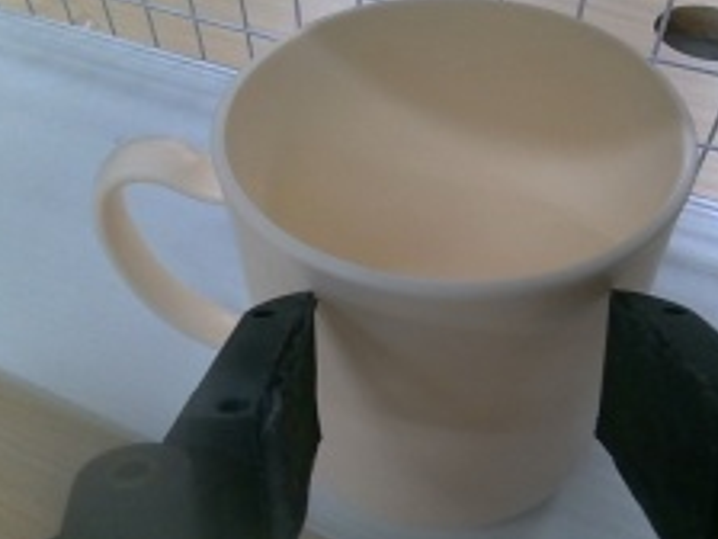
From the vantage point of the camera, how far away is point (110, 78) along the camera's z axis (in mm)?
301

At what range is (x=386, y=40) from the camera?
0.172 metres

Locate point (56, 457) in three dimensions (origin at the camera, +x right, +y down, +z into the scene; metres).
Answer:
(-0.086, 0.054, 0.200)

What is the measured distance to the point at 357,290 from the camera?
95 millimetres

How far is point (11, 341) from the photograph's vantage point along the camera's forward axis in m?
0.210

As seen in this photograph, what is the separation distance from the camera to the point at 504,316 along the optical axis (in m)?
0.093

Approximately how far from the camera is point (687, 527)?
76 mm

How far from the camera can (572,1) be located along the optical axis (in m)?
0.355

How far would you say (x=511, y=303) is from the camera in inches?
3.63

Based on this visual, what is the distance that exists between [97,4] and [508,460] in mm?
334

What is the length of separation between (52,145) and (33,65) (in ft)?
0.203

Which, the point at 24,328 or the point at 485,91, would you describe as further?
the point at 24,328

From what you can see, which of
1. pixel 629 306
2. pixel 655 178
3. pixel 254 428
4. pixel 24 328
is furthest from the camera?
pixel 24 328

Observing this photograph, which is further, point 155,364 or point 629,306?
point 155,364

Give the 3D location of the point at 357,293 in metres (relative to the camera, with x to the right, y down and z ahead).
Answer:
(0.000, 0.003, 0.095)

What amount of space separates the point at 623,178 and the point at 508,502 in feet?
0.260
